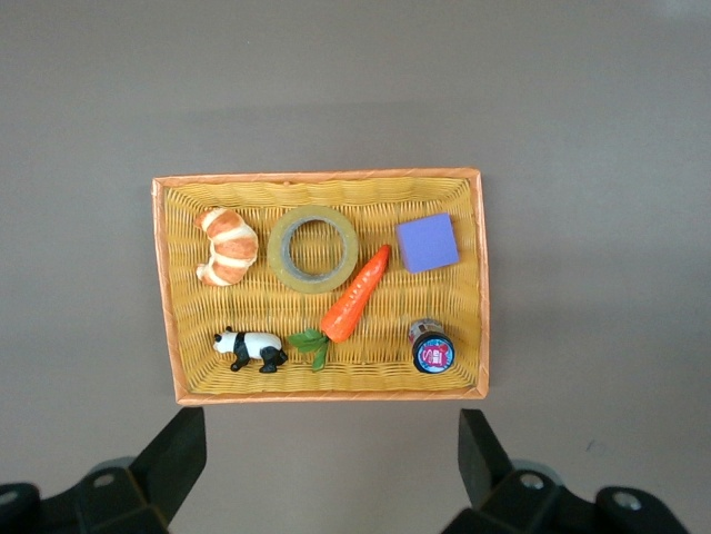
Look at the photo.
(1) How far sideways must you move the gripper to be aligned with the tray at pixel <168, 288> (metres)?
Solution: Looks like 0.225 metres left.
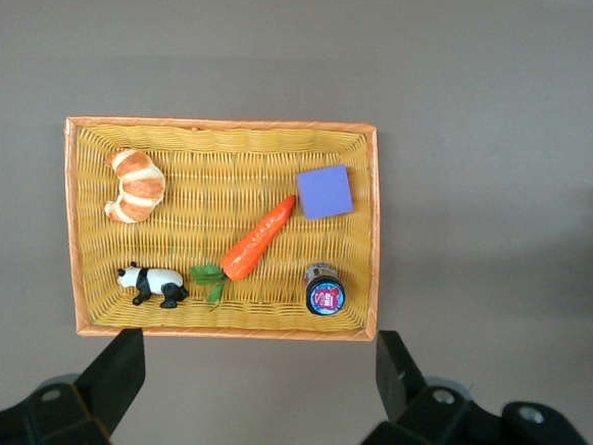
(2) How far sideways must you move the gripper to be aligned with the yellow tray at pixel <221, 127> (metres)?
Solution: Looks like 0.069 metres left.
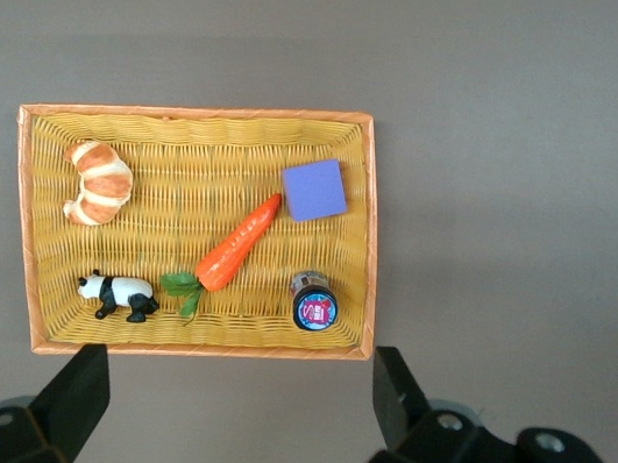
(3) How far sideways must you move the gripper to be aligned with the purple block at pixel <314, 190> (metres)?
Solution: Looks like 0.060 metres right.
